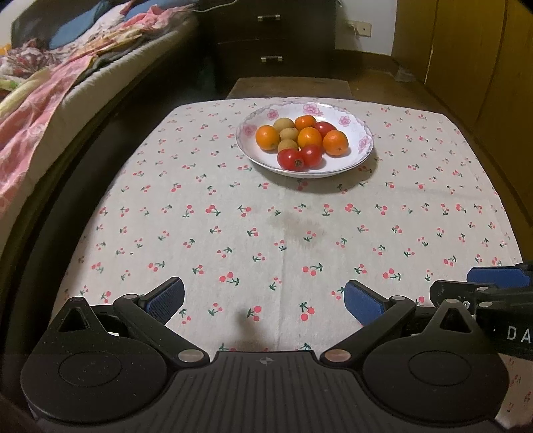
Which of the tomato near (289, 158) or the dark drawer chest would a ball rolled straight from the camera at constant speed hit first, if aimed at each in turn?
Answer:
the tomato
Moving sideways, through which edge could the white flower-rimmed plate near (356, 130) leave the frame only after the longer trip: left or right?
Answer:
left
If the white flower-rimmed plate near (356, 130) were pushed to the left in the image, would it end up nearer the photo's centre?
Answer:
yes
